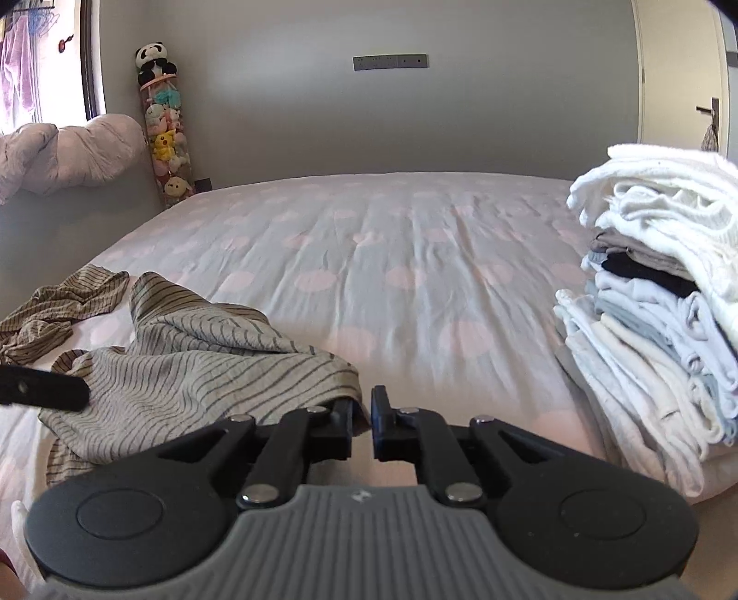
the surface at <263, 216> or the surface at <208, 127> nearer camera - the surface at <263, 216>
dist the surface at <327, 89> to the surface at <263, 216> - 1.35 m
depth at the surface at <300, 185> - 1.18 m
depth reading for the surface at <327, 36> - 1.54 m
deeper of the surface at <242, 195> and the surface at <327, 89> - the surface at <327, 89>
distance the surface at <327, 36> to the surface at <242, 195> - 1.27 m
